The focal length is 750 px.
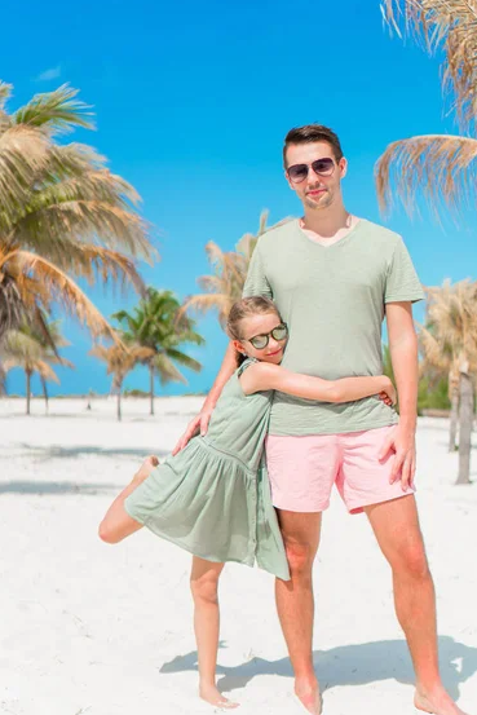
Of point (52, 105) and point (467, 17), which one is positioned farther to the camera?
point (52, 105)

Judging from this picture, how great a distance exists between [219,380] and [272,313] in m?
0.42

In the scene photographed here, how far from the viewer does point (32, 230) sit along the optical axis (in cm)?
1207

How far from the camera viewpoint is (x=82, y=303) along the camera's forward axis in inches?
440

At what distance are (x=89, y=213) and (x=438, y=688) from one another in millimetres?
10128

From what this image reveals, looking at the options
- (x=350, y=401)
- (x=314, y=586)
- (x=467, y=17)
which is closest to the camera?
(x=350, y=401)

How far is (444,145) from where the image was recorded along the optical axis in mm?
7259

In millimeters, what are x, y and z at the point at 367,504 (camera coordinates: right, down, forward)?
(463, 528, 2694)

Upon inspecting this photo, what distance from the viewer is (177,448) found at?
9.67ft

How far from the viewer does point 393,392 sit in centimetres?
275

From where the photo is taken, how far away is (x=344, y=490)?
9.09ft

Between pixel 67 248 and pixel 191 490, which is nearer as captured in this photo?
pixel 191 490

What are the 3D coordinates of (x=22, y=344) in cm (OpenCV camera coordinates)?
(-803, -48, 2788)

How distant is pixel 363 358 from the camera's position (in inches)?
106

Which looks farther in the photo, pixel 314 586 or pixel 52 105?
pixel 52 105

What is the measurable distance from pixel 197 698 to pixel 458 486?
968 cm

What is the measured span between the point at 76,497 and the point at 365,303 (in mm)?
6680

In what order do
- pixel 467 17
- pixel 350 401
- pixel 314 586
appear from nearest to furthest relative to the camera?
pixel 350 401
pixel 314 586
pixel 467 17

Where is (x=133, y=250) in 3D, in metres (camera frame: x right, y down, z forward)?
(-1.72, -1.76, 12.31)

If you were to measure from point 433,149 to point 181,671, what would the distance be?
18.7ft

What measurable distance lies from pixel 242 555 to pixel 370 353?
0.90 m

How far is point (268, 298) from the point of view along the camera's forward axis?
283 cm

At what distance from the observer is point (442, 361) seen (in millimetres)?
17639
